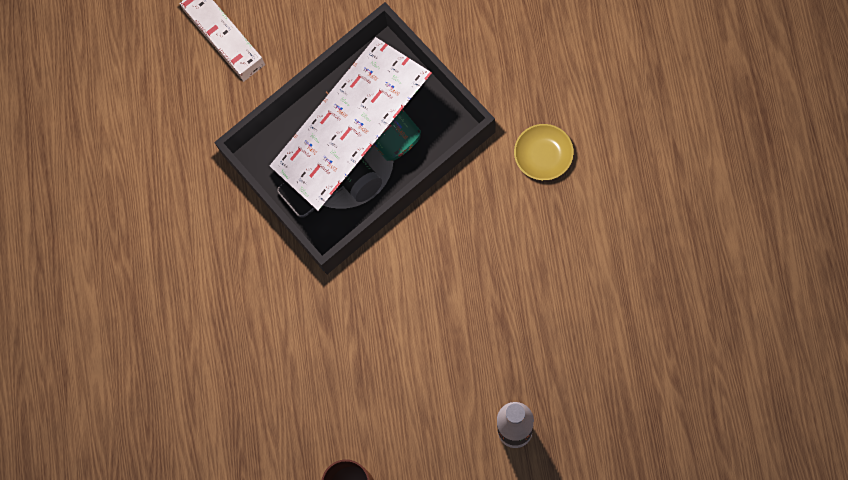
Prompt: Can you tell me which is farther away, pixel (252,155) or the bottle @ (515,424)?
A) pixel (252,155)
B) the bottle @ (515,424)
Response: A

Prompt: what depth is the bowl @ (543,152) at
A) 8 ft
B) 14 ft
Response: A

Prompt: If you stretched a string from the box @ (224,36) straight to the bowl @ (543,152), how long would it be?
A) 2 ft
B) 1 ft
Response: A

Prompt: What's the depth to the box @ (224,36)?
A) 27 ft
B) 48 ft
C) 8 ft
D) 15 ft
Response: C

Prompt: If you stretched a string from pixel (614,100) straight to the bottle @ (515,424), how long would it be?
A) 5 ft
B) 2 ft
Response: B

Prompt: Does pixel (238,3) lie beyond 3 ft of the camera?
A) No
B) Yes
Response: B

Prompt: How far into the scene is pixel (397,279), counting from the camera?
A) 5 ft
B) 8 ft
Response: B

